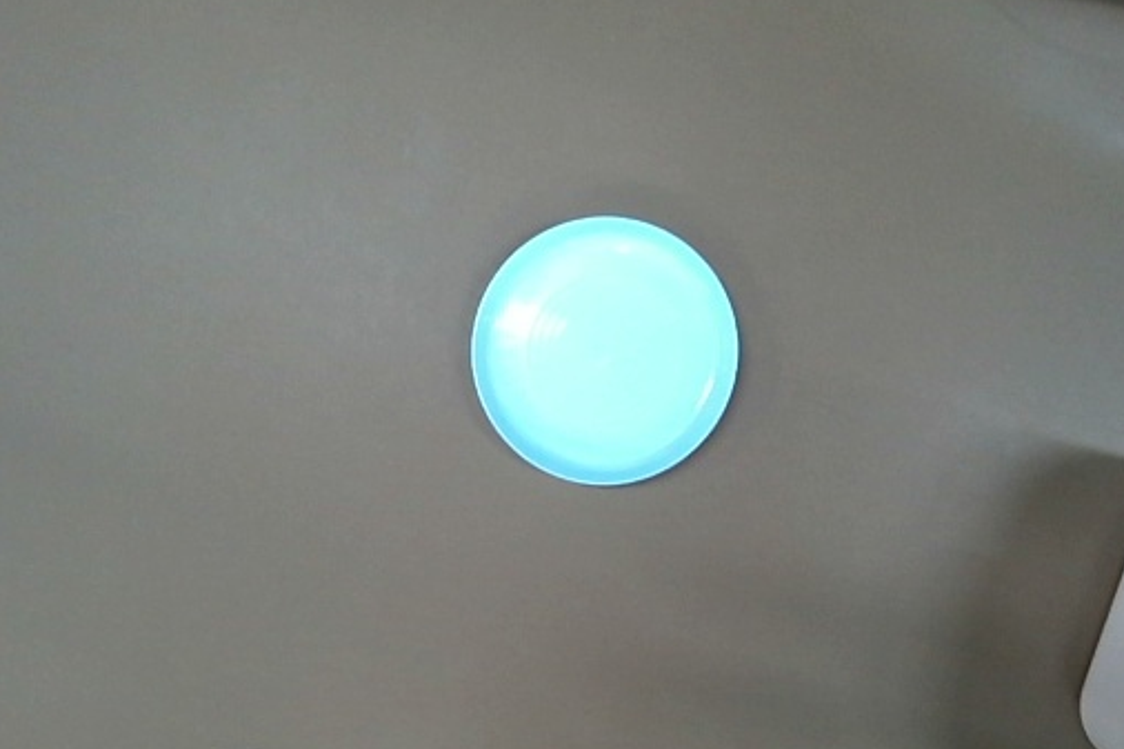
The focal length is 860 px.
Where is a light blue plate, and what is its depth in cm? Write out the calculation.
Pixel: (603, 330)
Opposite edges: (605, 216), (605, 483)
Apparent size = 483 - 216 = 267 px
True size ~ 18.5 cm
Distance = focal length * true size / apparent size = 860 * 18.5 / 267 = 59.6 cm
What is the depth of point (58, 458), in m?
0.641
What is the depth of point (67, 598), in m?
0.649
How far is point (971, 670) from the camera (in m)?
0.625
